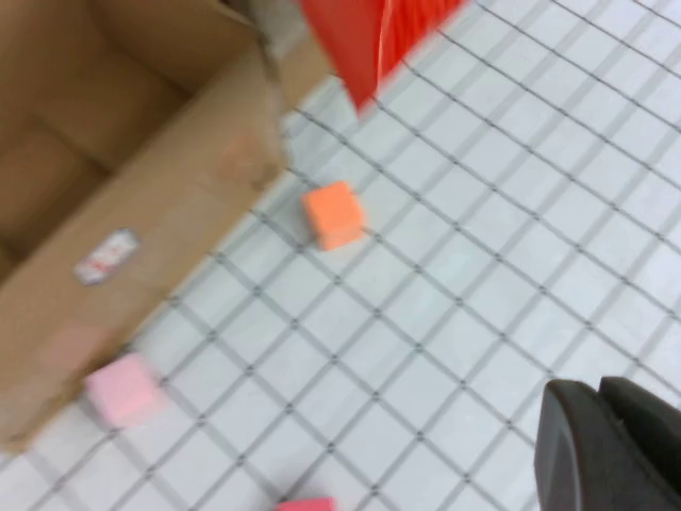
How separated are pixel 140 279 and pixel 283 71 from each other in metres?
0.191

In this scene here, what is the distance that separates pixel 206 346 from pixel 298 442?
9.9cm

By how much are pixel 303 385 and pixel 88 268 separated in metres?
0.170

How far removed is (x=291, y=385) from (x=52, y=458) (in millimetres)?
173

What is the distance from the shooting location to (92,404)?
467mm

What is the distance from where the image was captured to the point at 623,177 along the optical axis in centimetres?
51.6

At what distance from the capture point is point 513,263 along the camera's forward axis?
19.35 inches

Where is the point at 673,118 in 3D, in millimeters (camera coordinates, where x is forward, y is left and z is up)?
(535, -278, 120)

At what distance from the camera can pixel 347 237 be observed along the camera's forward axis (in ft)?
1.629

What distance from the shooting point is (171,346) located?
48.1cm

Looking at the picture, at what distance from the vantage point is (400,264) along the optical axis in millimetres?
496

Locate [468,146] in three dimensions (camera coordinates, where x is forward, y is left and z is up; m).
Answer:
(0.536, -0.110, 0.098)

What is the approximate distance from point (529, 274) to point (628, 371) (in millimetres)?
95

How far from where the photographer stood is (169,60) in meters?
0.515

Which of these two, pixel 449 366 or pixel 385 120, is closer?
pixel 449 366

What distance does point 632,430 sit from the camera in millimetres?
93

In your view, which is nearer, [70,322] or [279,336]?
[70,322]

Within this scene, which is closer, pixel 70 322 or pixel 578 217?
pixel 70 322

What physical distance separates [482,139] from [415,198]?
0.261 ft

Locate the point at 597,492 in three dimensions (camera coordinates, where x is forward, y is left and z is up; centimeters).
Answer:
(7.6, -3.1, -2.7)

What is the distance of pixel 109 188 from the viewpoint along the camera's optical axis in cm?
35.5
